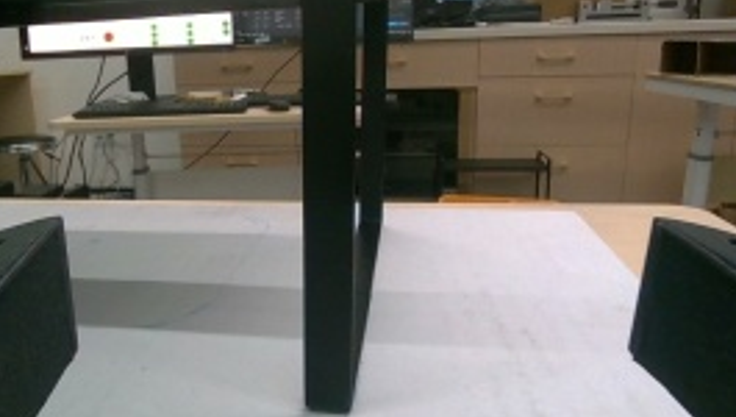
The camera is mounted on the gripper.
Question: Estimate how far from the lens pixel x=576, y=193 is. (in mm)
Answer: Estimated at 2528 millimeters.

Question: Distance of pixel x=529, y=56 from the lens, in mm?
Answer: Roughly 2432 millimeters from the viewpoint.

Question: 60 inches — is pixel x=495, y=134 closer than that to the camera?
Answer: no

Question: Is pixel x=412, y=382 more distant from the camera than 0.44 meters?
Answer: no

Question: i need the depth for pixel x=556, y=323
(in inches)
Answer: Roughly 9.1 inches from the viewpoint.

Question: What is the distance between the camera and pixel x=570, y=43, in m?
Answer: Approximately 2.389 meters.

